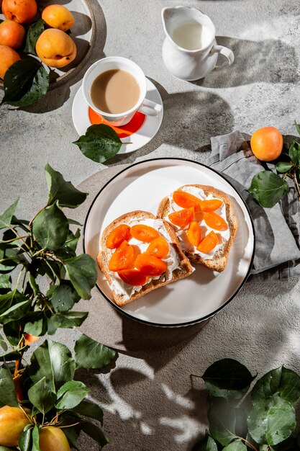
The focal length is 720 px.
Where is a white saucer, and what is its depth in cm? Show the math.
Location: (134, 137)
Endpoints: (72, 114), (160, 124)
Size in the image = sqrt((160 - 72)**2 + (124 - 114)**2) = 89 px
True size ~ 14.2 cm
Depth = focal length * true size / size in the image = 720 * 14.2 / 89 = 114.9 cm
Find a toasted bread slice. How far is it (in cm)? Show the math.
Location: (152, 282)
Endpoints: (107, 281), (176, 237)
Size in the image = sqrt((176 - 107)**2 + (281 - 237)**2) = 82 px
True size ~ 12.2 cm
Depth = focal length * true size / size in the image = 720 * 12.2 / 82 = 107.1 cm
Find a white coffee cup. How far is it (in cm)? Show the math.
Location: (139, 78)
Endpoints: (92, 64), (156, 115)
Size in the image = sqrt((156 - 92)**2 + (115 - 64)**2) = 82 px
True size ~ 12.8 cm
Depth = focal length * true size / size in the image = 720 * 12.8 / 82 = 112.4 cm
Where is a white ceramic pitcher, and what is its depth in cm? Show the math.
Location: (191, 57)
Endpoints: (171, 7), (206, 74)
Size in the image = sqrt((206 - 171)**2 + (74 - 7)**2) = 76 px
True size ~ 11.9 cm
Depth = focal length * true size / size in the image = 720 * 11.9 / 76 = 112.7 cm
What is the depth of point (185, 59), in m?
1.121
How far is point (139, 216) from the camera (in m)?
1.097
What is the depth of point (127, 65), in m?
1.129
